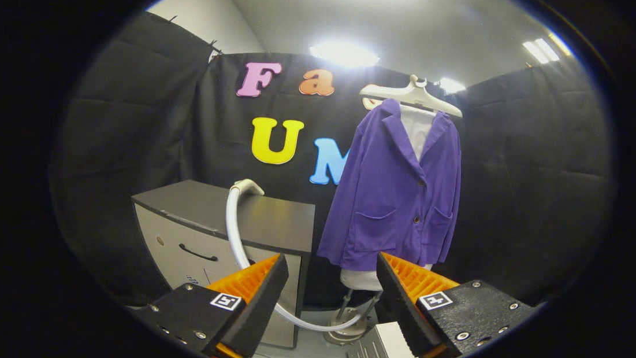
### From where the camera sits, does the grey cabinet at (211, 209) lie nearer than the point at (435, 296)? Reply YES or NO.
NO

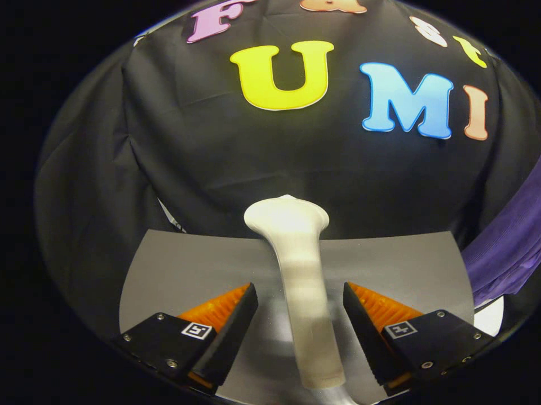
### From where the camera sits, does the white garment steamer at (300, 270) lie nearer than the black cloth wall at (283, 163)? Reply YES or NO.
YES

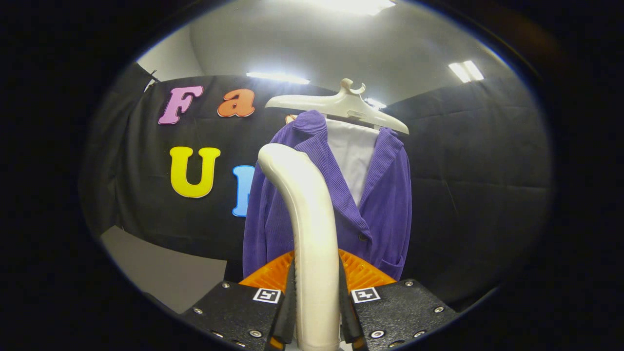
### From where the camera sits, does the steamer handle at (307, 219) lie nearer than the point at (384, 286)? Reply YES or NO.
NO

